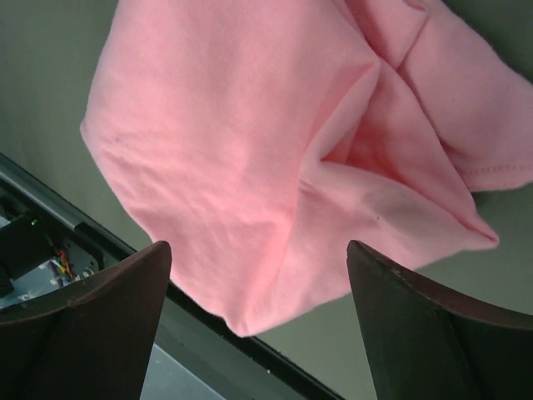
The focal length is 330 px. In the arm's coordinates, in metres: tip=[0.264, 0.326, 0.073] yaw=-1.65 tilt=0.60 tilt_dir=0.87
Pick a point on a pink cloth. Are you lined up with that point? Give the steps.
Pink cloth: at (265, 133)
Where the gripper would land if it went straight down: (292, 208)
Error right in the picture ≈ -0.019 m
Error up in the picture ≈ 0.039 m
Picture right, in the arm's axes = (cos(yaw), sin(yaw)) = (cos(-1.65), sin(-1.65)) = (-0.079, -0.997)
Picture up, in the arm's axes = (-sin(yaw), cos(yaw)) = (0.997, -0.079)
Move = error right × picture right + error up × picture up = -0.019 × (-0.079, -0.997) + 0.039 × (0.997, -0.079) = (0.040, 0.016) m
Goal = tip + move = (0.264, 0.326) + (0.040, 0.016) = (0.304, 0.342) m
Distance to move = √(0.040² + 0.016²) = 0.043 m
Lined up (within 0.02 m)? 0.043 ≥ 0.02, so no
